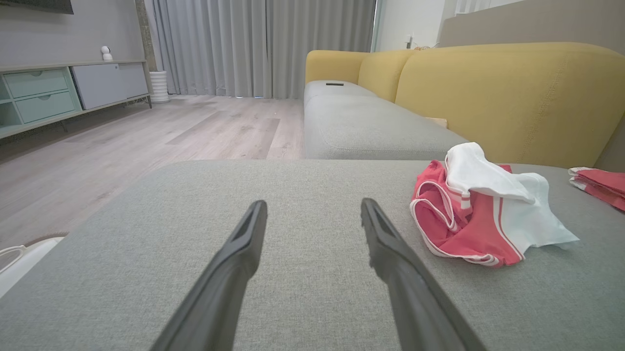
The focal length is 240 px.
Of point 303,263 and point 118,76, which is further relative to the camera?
point 118,76

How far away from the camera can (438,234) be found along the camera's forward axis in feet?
0.88

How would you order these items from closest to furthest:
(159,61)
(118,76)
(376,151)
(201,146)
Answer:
(376,151)
(201,146)
(118,76)
(159,61)

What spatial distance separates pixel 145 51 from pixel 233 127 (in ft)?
6.04

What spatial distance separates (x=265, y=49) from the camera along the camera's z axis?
11.198 feet

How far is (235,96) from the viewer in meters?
3.67

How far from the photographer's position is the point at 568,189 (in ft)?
1.41

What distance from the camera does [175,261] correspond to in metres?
0.25

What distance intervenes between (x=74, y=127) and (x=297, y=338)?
2664mm

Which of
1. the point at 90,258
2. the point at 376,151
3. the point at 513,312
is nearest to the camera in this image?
the point at 513,312

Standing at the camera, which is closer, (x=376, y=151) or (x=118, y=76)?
(x=376, y=151)

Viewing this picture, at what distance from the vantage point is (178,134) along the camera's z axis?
6.113 ft

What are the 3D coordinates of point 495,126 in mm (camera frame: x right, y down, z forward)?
(616, -197, 782)

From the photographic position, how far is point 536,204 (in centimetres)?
28.4

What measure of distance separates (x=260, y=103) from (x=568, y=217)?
3.32m

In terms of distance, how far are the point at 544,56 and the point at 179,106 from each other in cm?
321.4

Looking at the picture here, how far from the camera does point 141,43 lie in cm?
281.7

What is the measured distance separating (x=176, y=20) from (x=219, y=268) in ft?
14.03

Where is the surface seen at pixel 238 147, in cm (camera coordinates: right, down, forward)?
(-51.1, -26.1, 164.9)

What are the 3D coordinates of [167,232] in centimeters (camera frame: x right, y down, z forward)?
(-17.9, 5.8, 29.1)

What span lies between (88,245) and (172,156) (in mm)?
1353

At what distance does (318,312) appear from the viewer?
211 millimetres

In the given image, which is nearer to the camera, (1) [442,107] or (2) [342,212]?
(2) [342,212]
